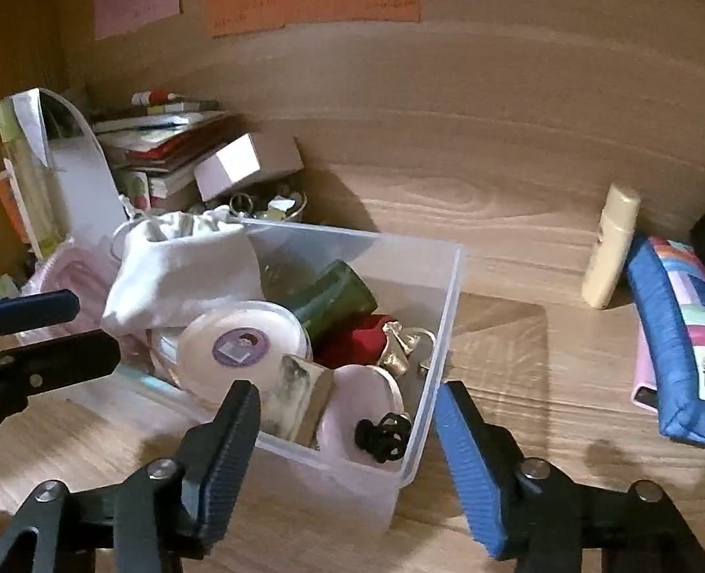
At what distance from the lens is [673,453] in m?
0.177

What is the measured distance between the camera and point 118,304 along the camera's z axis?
20.3 cm

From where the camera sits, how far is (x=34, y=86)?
1.147 ft

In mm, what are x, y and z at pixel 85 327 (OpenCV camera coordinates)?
(-170, 26, 215)

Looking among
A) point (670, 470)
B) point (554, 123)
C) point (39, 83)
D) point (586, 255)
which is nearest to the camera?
point (670, 470)

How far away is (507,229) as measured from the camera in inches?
13.37

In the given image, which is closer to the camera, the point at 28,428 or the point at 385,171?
the point at 28,428

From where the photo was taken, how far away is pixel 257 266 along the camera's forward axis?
26.1 cm

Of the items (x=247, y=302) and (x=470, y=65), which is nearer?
(x=247, y=302)

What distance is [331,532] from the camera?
6.81 inches

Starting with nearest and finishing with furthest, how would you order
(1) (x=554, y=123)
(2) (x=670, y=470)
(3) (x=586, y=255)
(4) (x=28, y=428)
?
(2) (x=670, y=470)
(4) (x=28, y=428)
(1) (x=554, y=123)
(3) (x=586, y=255)

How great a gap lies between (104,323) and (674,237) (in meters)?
0.443

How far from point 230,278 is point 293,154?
16.5 cm

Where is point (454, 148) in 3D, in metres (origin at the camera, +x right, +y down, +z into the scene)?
(0.086, -0.116, 0.318)

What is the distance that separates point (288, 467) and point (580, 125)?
1.020ft

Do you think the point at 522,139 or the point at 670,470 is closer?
the point at 670,470

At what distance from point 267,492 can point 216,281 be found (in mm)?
126

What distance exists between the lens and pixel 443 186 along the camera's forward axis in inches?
13.38

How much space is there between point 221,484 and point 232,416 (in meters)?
0.020

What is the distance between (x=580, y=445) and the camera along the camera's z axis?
0.650ft

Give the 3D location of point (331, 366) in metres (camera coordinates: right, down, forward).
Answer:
(-0.013, 0.047, 0.236)

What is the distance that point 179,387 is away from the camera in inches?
6.78

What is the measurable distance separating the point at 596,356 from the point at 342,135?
0.919ft
